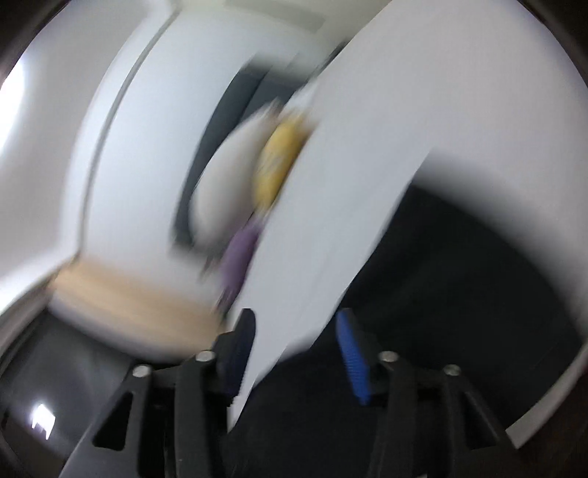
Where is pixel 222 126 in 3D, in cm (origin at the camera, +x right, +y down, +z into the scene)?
(-64.5, -114.5, 171.7)

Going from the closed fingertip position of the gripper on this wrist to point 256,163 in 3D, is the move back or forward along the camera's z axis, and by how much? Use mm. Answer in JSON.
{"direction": "forward", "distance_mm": 1015}

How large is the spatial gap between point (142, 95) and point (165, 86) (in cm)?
29.6

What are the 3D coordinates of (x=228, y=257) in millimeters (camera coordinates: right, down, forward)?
(-320, 19, 1051)

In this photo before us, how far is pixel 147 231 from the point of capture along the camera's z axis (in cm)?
202.7

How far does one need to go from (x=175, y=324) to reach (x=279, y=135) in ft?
6.316

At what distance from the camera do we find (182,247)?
2057 mm

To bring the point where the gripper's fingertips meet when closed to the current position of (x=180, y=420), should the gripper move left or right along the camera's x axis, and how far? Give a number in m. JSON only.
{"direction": "left", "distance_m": 0.031}

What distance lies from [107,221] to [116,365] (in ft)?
5.225

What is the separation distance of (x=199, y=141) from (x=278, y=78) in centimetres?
95.2

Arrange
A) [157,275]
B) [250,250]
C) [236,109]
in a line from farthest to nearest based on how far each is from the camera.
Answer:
[157,275] > [236,109] > [250,250]

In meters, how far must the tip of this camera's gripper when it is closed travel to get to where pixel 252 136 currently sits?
1.146

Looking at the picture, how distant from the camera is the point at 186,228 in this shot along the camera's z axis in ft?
6.557

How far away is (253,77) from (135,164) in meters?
1.468

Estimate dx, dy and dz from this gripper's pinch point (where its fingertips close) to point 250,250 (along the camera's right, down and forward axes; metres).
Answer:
(-0.206, -0.054, 0.896)

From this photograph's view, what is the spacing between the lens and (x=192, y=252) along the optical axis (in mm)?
2074

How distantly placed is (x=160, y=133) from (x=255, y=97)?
39.69 inches

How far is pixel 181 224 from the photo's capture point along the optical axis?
1985mm

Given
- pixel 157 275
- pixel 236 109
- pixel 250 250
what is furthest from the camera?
pixel 157 275

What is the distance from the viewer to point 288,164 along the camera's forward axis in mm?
786

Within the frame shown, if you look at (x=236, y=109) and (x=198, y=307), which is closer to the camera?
(x=236, y=109)

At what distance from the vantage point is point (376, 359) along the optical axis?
0.070m

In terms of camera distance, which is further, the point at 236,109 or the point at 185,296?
the point at 185,296

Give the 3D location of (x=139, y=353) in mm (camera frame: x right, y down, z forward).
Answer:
(-1490, 955, 1627)

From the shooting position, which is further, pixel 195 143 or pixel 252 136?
pixel 195 143

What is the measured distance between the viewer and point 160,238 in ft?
6.781

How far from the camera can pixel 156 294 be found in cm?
214.8
